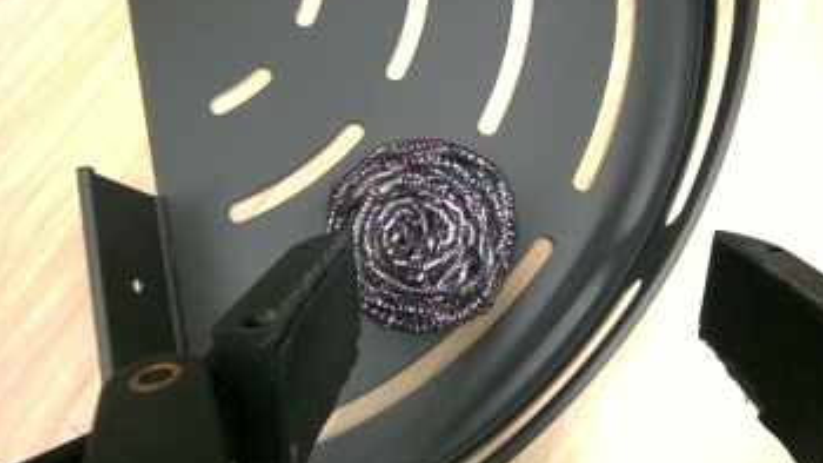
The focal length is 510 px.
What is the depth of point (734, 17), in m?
0.184
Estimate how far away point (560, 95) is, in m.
0.193
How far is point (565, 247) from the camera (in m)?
0.184
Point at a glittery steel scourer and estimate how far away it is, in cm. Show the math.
Pixel: (422, 200)
Edge pixels: (393, 144), (466, 320)
Apparent size = √((466 − 393)² + (320 − 144)²) = 191 px
True size ≈ 5.5 cm
Distance from the camera = focal length × true size ÷ apparent size = 510 × 5.5 ÷ 191 = 14.7 cm
